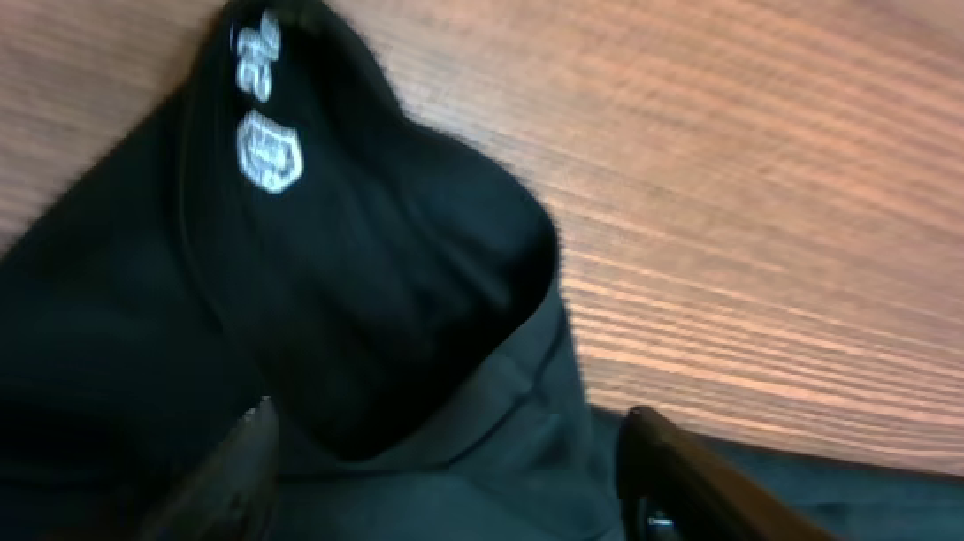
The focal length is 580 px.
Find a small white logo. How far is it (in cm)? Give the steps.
Location: (269, 160)
Endpoints: (238, 139), (301, 171)
Apparent size = √((301 − 238)² + (171 − 139)²) = 71 px
True size ≈ 1.7 cm
Distance from the camera = focal length × true size / apparent size = 580 × 1.7 / 71 = 13.9 cm
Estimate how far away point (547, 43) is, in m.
0.177
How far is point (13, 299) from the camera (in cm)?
12.8
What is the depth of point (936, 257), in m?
0.247
